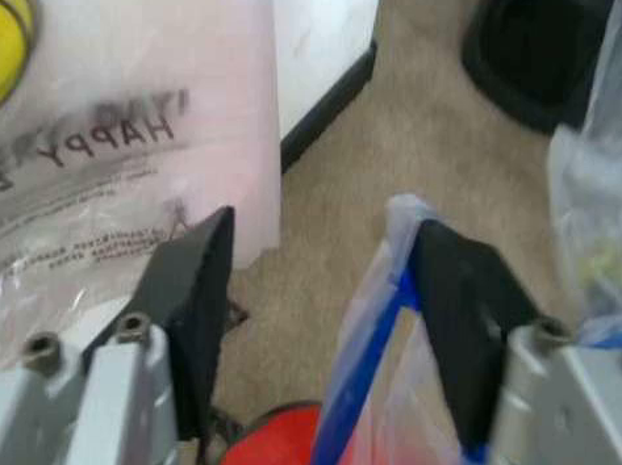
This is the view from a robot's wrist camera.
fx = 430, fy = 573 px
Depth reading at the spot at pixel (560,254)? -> About 55cm.
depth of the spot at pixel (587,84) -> About 59cm.
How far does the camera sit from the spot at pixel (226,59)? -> About 22cm.
